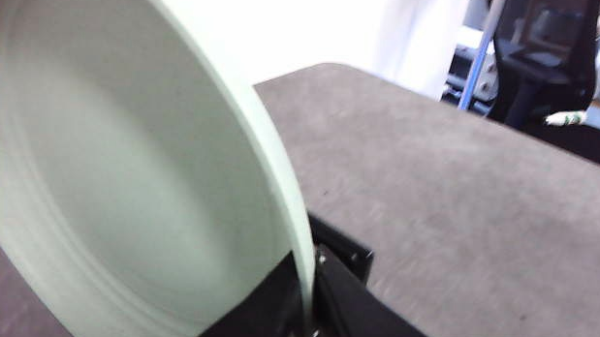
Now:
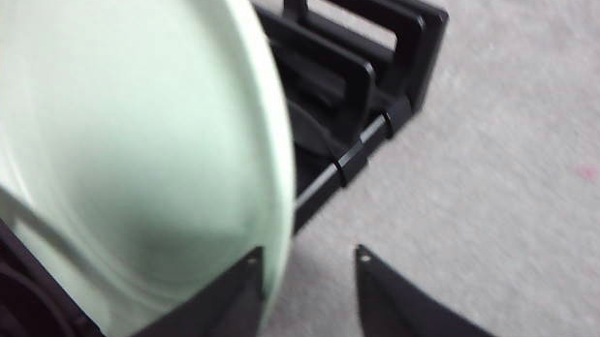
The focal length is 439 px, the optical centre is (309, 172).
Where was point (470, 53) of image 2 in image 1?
[397, 269]
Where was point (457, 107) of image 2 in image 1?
hidden
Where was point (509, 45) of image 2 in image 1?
[426, 265]
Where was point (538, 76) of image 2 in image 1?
[447, 293]
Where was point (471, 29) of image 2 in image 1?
[399, 248]
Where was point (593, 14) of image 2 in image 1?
[490, 243]
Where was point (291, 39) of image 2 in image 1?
hidden
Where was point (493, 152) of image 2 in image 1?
out of view
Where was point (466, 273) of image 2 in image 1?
out of view
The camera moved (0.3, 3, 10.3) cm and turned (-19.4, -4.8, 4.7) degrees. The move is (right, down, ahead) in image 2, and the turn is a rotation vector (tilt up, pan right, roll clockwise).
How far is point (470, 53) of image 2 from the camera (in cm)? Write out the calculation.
Match in image 1: (397, 269)
Lens distortion: small
Corrected for the turn = (397, 269) rotated by (19.4, 4.8, -4.7) degrees = (436, 110)
Parallax in y = 110 - 53 = 57 px
Pixels from centre = 110 - 172 = -62 px
Depth = (focal length × move down - pixels from centre × move ahead) / parallax = (439 × 3 - (-62) × 10.3) / 57 = (1317 - (-638.6)) / 57 = 1955.6 / 57 = 34.3 cm
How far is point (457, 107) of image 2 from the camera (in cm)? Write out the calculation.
Match in image 1: hidden, so can't triangulate
Depth by eye ≈ 31.8 cm
